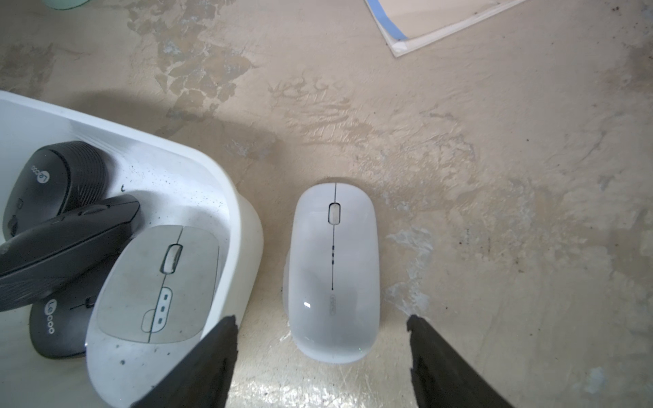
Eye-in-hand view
Q: Before grasping the ribbed black mouse at column 62, row 177, what lateral and vertical alignment move is needed? (Unit: mm)
A: left by 206 mm; up by 24 mm
Q: How far forward along the gripper's pointing direction does the ribbed black mouse at column 62, row 177 sit relative to the gripper's fingertips? (Unit: mm)
A: approximately 104 mm
Q: From the jaws, how far left or right is the white mouse at column 332, row 303? (Unit: mm)
A: right by 5 mm
Q: What's the remaining forward stroke to the white mouse at column 332, row 303? (Unit: mm)
A: approximately 34 mm
